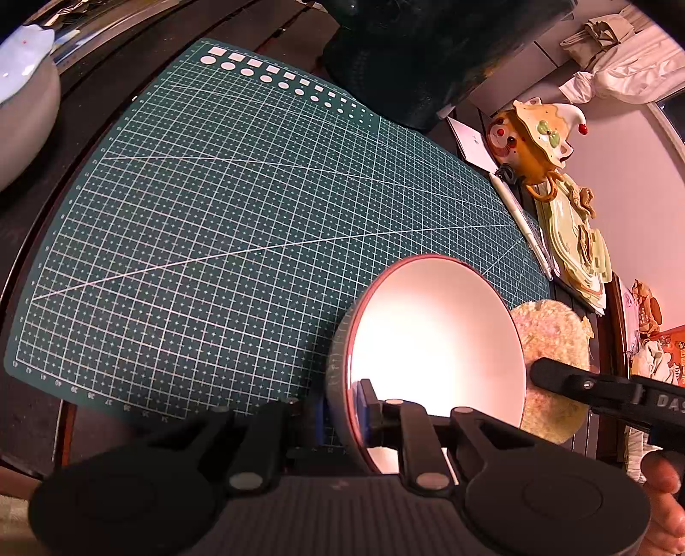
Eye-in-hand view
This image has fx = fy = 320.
A string stretched from the orange clown-faced ceramic teapot at column 527, row 141 to the green gridded cutting mat at column 223, row 223 would measure 35.3 cm.
A string stretched from the spot at column 455, row 428 to the spot at column 519, row 259 would measure 28.3 cm.
A string stretched from the spot at column 131, row 268 to the spot at column 534, row 309 would measure 23.5 cm.
A string stretched from the spot at column 254, row 168 to the spot at column 305, row 141 would measure 5.0 cm.
Measured from the camera, the orange clown-faced ceramic teapot at column 527, row 141 is 29.2 cm away.
Of the spot at column 455, row 428 and the spot at column 519, row 259, nearest the camera position is the spot at column 455, row 428.
